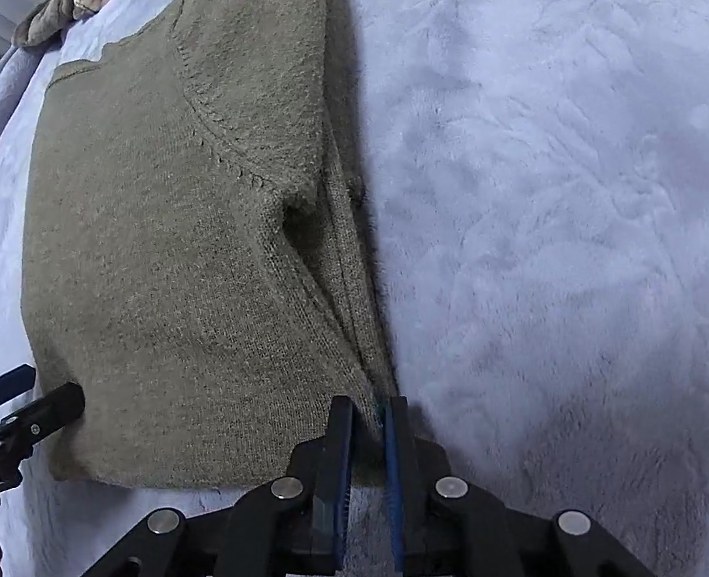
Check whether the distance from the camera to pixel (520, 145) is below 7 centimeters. No
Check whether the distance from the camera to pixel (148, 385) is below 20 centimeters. Yes
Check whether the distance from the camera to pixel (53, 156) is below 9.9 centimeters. No
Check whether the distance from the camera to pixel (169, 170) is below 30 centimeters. Yes
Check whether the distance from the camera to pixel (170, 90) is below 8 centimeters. No
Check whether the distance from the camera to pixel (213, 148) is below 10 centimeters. No
